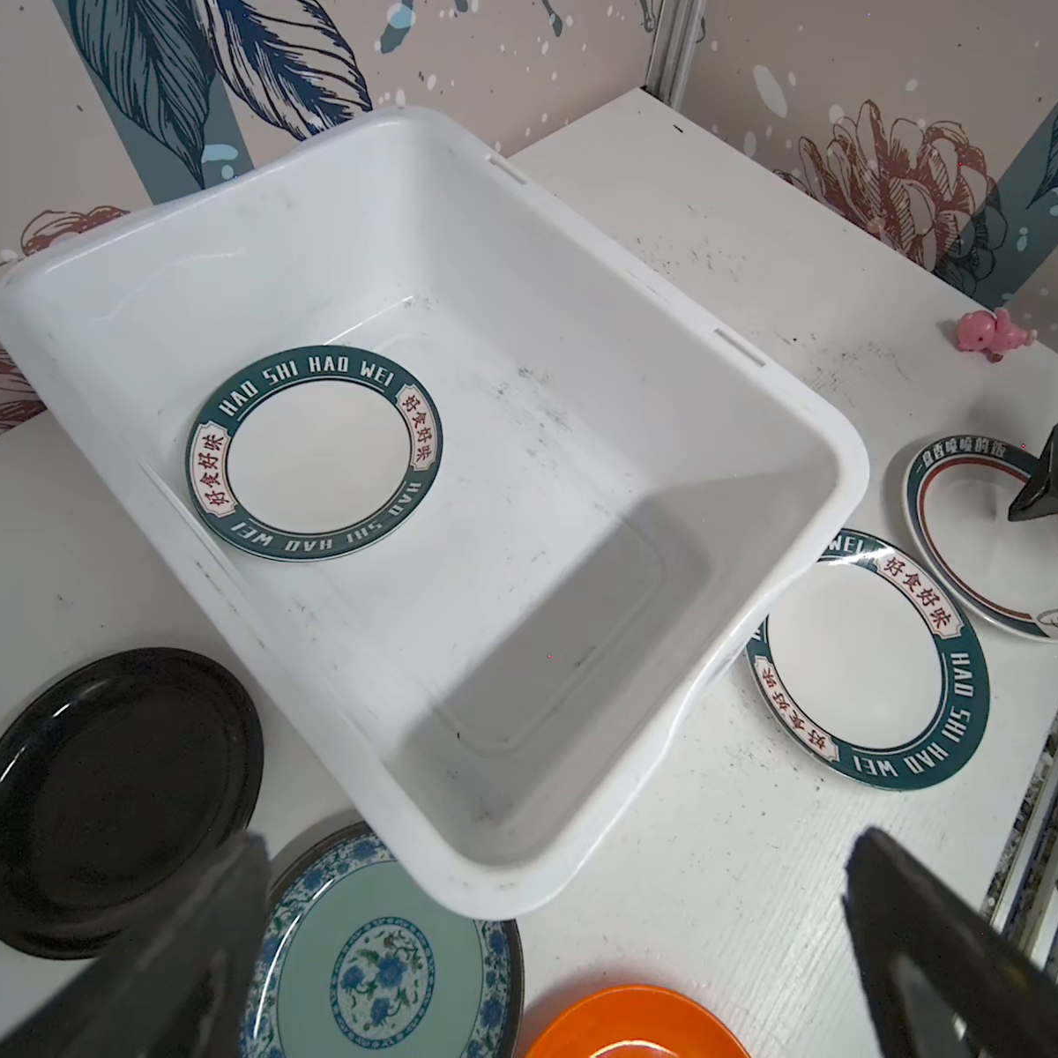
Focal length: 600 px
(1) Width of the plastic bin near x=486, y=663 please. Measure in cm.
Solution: Roughly 41.7 cm.
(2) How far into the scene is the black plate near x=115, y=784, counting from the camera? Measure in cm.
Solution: About 34.3 cm from the camera.
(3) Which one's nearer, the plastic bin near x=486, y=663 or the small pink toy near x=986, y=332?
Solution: The plastic bin sits closer.
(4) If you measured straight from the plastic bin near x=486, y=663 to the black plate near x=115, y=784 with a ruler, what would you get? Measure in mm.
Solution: 222 mm or so.
